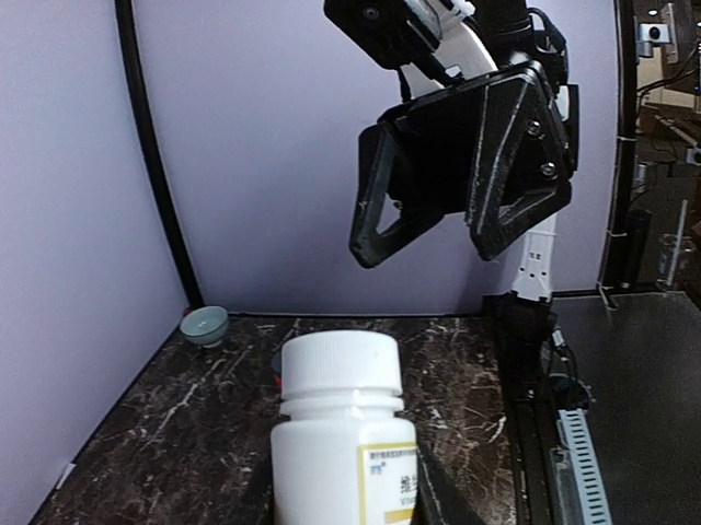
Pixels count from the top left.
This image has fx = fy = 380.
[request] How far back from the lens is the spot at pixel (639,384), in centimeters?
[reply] roughly 47.9 cm
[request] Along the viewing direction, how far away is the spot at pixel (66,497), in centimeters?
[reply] roughly 41.7 cm
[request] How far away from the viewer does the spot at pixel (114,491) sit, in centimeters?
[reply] roughly 44.0 cm
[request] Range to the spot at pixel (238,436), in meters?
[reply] roughly 0.545 m
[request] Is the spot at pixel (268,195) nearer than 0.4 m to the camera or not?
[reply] no
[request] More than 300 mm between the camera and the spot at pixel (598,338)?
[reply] yes
